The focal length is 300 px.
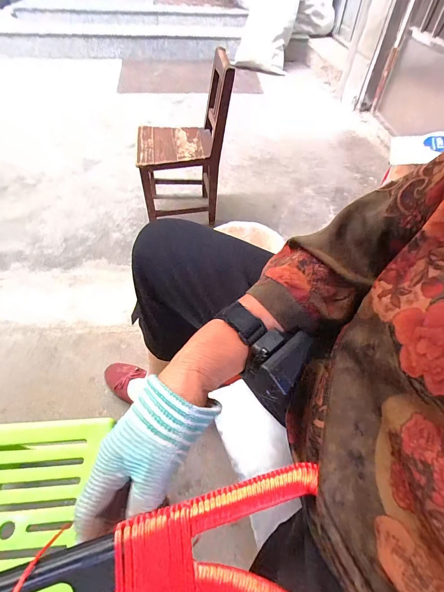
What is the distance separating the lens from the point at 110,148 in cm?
161.6

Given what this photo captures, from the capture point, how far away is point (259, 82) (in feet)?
7.06

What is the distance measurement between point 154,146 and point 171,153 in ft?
0.27

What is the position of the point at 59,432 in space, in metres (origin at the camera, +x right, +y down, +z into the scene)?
(-0.256, 0.215, 0.479)

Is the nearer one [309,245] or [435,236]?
[435,236]

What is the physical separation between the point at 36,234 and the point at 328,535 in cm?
144.5

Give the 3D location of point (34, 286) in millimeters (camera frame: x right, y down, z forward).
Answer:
(-640, -31, 1035)

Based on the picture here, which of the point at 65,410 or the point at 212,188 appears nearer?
the point at 65,410

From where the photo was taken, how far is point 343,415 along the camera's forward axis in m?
0.24

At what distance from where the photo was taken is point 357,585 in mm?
198

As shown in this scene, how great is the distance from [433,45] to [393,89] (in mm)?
308

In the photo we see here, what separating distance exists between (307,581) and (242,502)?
0.375ft

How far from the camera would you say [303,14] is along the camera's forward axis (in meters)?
2.00

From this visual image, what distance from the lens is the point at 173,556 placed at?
0.688ft

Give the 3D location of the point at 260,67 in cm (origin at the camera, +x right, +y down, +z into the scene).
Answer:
(27.1, -162.2, 215.4)

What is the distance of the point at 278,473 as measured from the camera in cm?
25.4

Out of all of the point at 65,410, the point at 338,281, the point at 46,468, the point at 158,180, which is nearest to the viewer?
the point at 338,281

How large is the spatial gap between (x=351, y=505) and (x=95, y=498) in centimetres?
18.7

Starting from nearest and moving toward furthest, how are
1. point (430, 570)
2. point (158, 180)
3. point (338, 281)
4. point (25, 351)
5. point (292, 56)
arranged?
point (430, 570)
point (338, 281)
point (25, 351)
point (158, 180)
point (292, 56)

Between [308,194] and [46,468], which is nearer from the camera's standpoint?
[46,468]

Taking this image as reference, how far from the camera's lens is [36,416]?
72.7 cm

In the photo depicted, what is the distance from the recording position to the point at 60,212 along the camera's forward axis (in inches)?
51.22

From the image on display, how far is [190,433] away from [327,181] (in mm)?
1494
